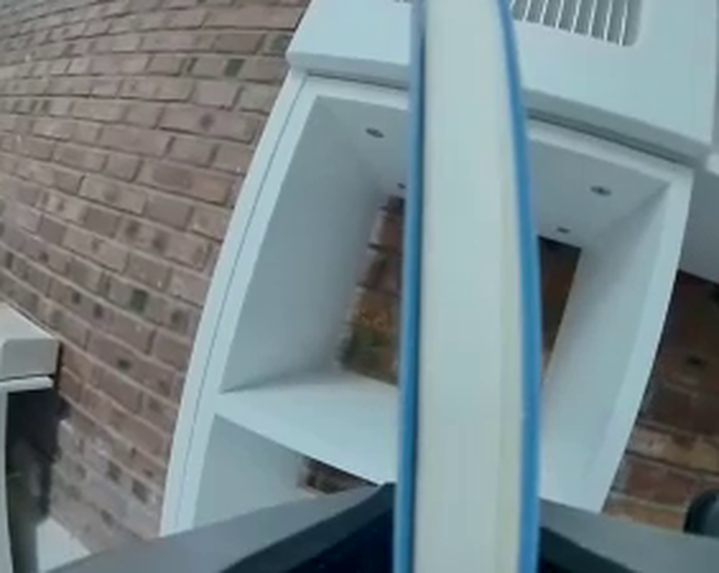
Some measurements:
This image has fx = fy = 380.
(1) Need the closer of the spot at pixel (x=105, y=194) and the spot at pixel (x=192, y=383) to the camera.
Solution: the spot at pixel (x=192, y=383)
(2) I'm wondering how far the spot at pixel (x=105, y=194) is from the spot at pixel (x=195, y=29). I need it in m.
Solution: 0.389 m
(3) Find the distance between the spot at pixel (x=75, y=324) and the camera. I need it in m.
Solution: 0.739 m
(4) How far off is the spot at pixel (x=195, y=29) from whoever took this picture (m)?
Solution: 0.729 m
